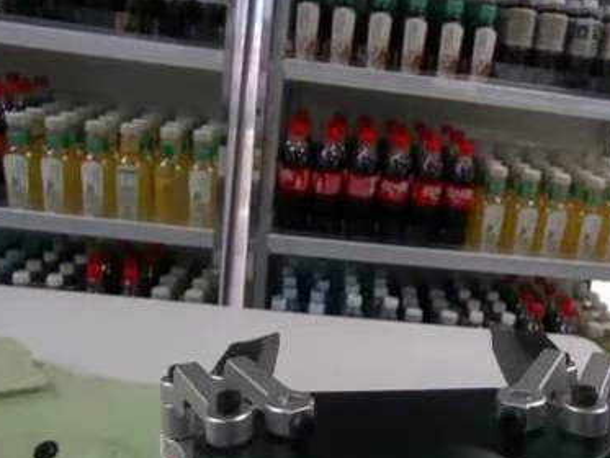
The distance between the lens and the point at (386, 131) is 129.0 cm.
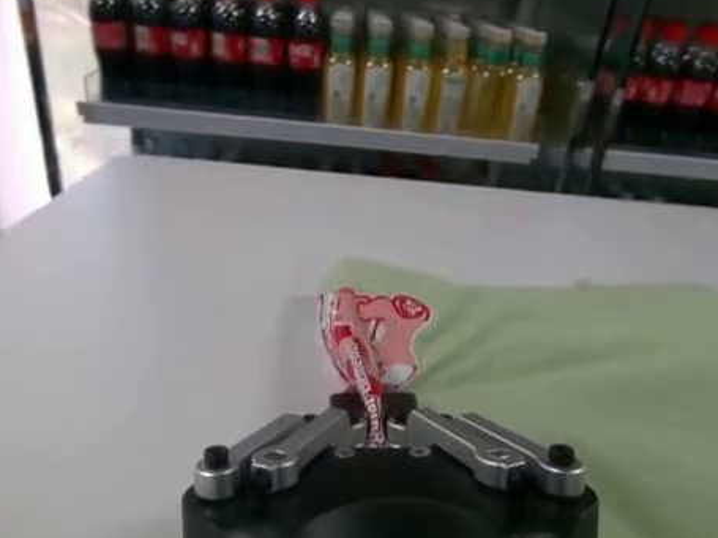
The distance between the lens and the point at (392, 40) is 104.4 cm.
